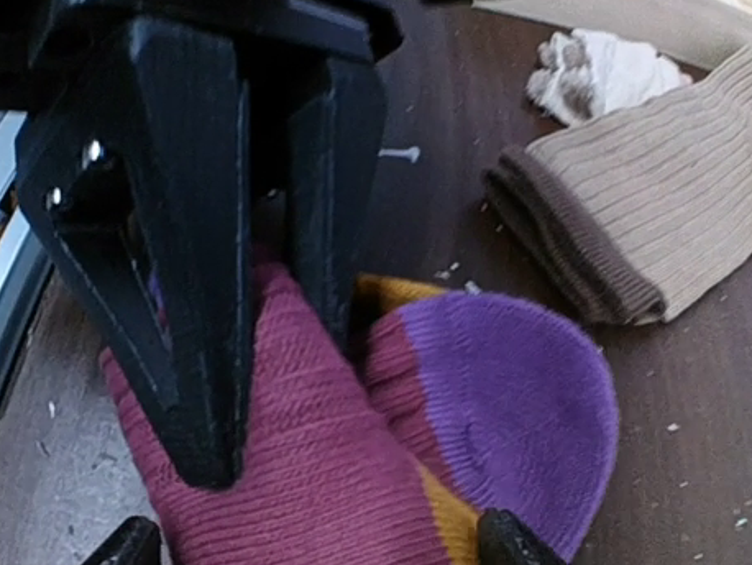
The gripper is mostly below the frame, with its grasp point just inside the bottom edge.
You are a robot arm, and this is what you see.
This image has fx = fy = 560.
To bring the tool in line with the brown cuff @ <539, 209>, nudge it right.
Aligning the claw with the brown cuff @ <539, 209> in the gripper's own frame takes 2.7in right and 1.3in up.
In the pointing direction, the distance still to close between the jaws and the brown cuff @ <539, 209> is 3.7in.
